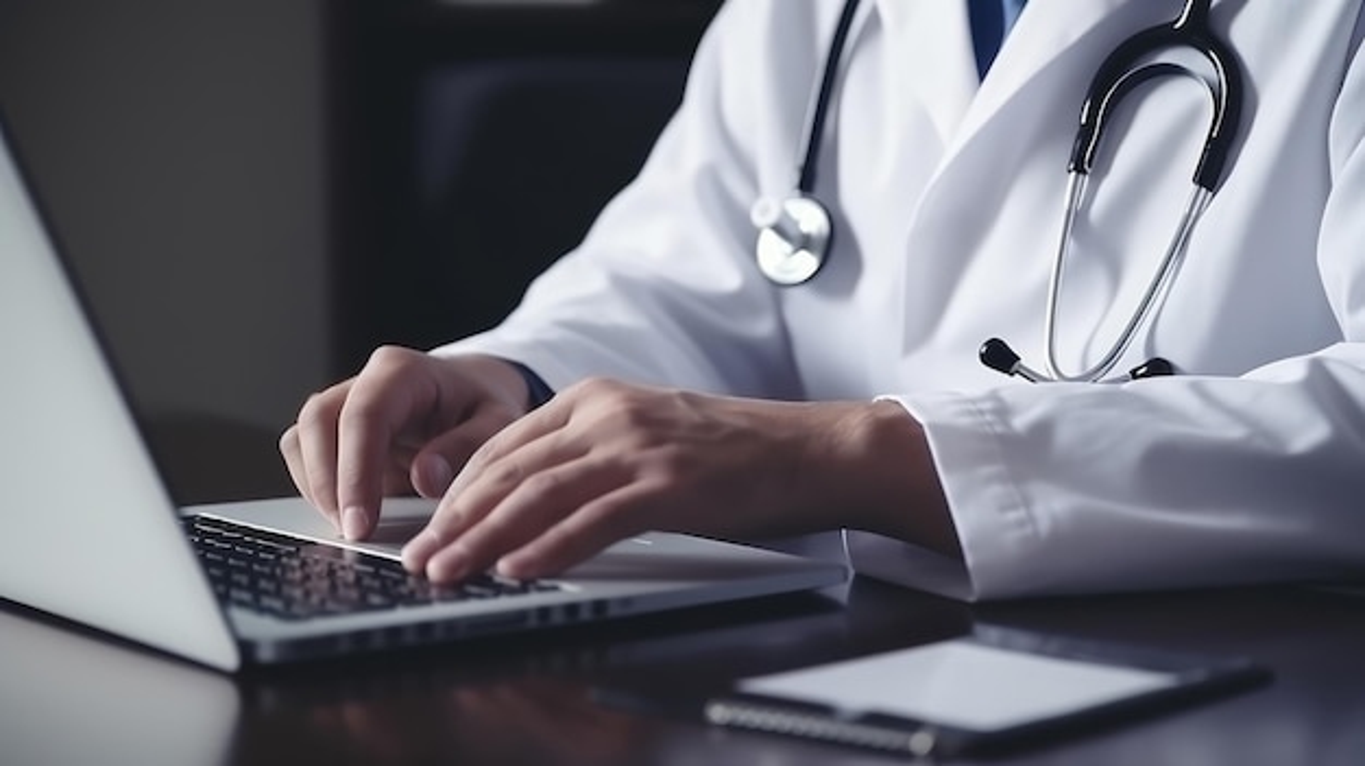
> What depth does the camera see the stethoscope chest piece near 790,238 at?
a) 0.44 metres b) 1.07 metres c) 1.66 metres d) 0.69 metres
c)
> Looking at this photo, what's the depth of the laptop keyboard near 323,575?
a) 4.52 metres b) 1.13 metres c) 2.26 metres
b)
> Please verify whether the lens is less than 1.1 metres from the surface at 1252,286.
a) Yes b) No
b)
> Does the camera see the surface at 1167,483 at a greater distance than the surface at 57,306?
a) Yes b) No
a)
